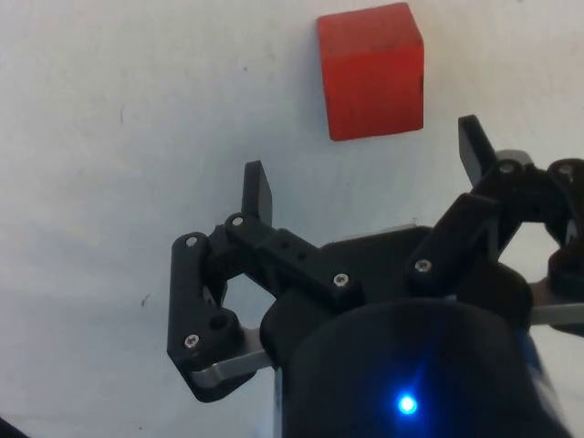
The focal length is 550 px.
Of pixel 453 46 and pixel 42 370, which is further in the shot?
pixel 42 370

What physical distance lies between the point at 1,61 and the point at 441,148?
267 mm

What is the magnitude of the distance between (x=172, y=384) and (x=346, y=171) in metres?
0.297

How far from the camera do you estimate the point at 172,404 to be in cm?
56.6

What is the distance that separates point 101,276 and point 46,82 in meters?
0.166

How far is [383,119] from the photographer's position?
0.285 metres

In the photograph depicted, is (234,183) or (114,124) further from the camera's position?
(234,183)

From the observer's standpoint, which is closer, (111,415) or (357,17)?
(357,17)

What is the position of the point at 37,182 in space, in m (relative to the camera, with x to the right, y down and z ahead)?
(-0.171, -0.031, 0.373)

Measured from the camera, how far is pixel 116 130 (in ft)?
1.139

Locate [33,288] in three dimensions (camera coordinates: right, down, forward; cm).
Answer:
(-20.6, 4.7, 44.4)

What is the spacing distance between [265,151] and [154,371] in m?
0.273

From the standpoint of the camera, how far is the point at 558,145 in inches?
14.20

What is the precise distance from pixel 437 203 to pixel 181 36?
8.02 inches

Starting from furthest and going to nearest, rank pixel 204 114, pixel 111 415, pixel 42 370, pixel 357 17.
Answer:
1. pixel 111 415
2. pixel 42 370
3. pixel 204 114
4. pixel 357 17

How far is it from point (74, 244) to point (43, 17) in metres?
0.169

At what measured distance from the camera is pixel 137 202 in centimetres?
38.6

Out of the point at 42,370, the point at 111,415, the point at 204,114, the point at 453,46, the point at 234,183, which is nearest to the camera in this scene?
the point at 453,46

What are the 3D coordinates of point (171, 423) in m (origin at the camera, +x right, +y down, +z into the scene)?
(-0.130, 0.206, 0.591)

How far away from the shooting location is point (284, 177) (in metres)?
0.373

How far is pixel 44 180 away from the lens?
0.372m

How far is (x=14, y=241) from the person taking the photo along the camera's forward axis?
409 millimetres

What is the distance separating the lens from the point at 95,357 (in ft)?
1.664
